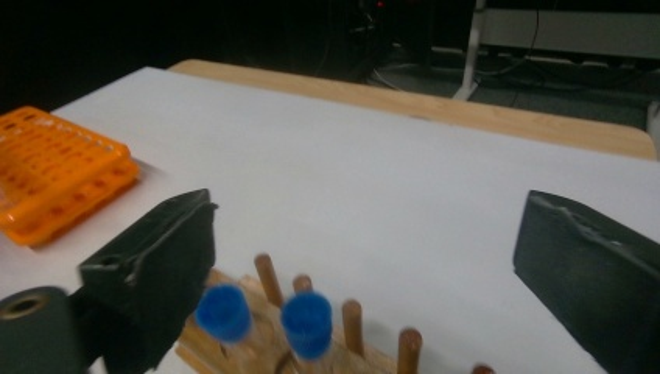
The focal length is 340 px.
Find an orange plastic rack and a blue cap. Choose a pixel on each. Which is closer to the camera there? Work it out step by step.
Orange plastic rack: pixel (67, 167), depth ≈ 33.2 cm
Blue cap: pixel (305, 309), depth ≈ 10.6 cm
Depths: 10.6 < 33.2
Closer to the camera: blue cap
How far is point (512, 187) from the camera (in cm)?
31.0
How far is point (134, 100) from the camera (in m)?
0.55
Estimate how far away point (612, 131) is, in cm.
38.8
